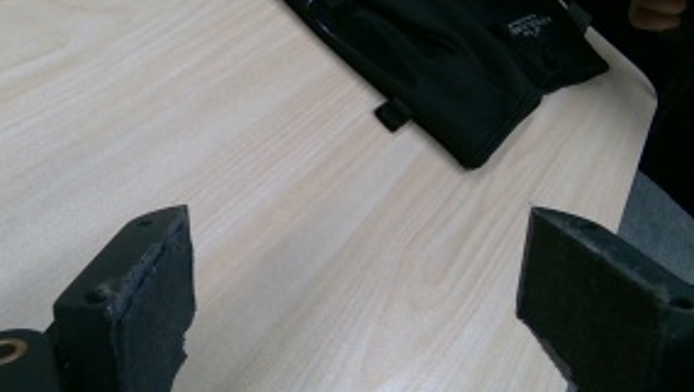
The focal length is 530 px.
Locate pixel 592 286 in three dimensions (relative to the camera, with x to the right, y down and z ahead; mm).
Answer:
(38, 14, 83)

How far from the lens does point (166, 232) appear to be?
0.087 metres

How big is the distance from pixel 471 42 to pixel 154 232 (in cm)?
24.6

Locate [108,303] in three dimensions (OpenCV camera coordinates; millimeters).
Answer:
(-31, 14, 66)

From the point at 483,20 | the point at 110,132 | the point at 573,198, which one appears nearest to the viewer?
the point at 110,132

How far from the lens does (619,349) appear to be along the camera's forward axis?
77 mm

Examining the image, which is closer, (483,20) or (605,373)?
(605,373)

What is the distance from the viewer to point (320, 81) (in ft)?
0.792

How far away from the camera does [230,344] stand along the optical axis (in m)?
0.160

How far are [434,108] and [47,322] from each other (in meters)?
0.184

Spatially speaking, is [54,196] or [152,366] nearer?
[152,366]

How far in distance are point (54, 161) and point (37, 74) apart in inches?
1.43

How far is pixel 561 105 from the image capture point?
0.330 metres

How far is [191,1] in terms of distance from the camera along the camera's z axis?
0.229 meters

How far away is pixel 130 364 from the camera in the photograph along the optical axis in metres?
0.069

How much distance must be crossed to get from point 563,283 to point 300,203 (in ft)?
0.404

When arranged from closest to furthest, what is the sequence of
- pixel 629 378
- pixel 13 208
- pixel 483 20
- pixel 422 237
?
pixel 629 378, pixel 13 208, pixel 422 237, pixel 483 20

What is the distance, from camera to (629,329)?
75 mm

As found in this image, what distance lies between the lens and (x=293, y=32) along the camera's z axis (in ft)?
0.819

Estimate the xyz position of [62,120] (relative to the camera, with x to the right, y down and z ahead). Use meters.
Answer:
(-0.096, -0.025, 0.172)

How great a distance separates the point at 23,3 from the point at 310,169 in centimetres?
12.3

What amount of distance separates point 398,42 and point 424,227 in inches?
3.97

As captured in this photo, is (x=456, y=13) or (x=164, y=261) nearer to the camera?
(x=164, y=261)
